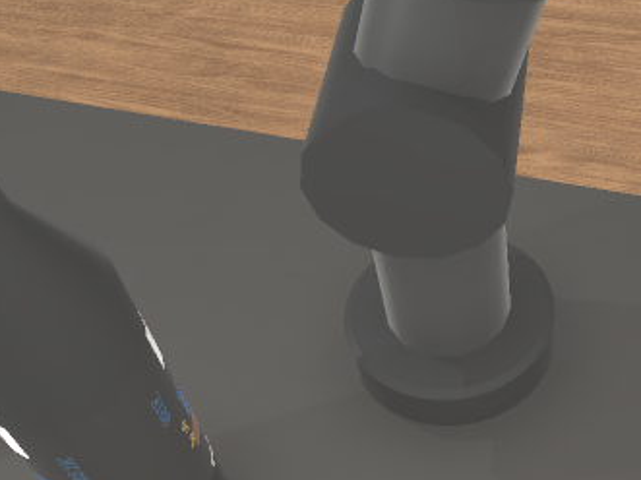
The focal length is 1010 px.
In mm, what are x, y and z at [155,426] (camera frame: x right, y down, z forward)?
(-73, 83, 457)

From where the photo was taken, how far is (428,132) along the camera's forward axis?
404mm

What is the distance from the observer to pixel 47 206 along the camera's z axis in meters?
0.738

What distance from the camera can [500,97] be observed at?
424 mm

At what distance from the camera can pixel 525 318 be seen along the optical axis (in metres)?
0.556

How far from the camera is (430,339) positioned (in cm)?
53.9

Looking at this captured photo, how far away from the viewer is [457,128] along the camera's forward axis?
1.310ft

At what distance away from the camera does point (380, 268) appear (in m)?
0.524

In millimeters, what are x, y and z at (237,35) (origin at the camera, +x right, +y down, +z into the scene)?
(-184, -458, 2326)

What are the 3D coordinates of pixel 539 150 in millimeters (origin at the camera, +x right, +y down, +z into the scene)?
(420, -174, 1924)

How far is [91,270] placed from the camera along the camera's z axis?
40.9cm

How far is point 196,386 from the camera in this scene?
2.003 ft
